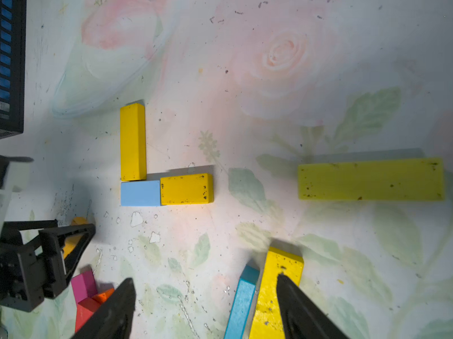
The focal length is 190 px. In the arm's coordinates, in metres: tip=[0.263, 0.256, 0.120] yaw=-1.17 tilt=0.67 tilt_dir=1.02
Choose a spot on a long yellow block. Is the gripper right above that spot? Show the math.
Long yellow block: at (133, 112)
Spot straight below the gripper: (245, 235)
Gap right in the picture ≈ -0.135 m
Gap up in the picture ≈ 0.132 m
Picture right, in the arm's axes = (cos(yaw), sin(yaw)) = (cos(-1.17), sin(-1.17)) = (0.390, -0.921)
Picture up, in the arm's axes = (-sin(yaw), cos(yaw)) = (0.921, 0.390)
Move = gap right · picture right + gap up · picture up = -0.135 · (0.390, -0.921) + 0.132 · (0.921, 0.390) = (0.069, 0.176) m
Target = tip + move = (0.263, 0.256) + (0.069, 0.176) = (0.332, 0.432) m
Length of the move = √(0.069² + 0.176²) = 0.189 m
Lined up (within 0.02 m)? 0.189 ≥ 0.02, so no
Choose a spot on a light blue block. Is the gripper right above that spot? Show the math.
Light blue block: at (140, 193)
Spot straight below the gripper: (245, 235)
Gap right in the picture ≈ -0.121 m
Gap up in the picture ≈ 0.037 m
Picture right, in the arm's axes = (cos(yaw), sin(yaw)) = (cos(-1.17), sin(-1.17)) = (0.390, -0.921)
Picture up, in the arm's axes = (-sin(yaw), cos(yaw)) = (0.921, 0.390)
Move = gap right · picture right + gap up · picture up = -0.121 · (0.390, -0.921) + 0.037 · (0.921, 0.390) = (-0.013, 0.126) m
Target = tip + move = (0.263, 0.256) + (-0.013, 0.126) = (0.250, 0.382) m
Length of the move = √((-0.013)² + 0.126²) = 0.127 m
Lined up (within 0.02 m)? 0.127 ≥ 0.02, so no
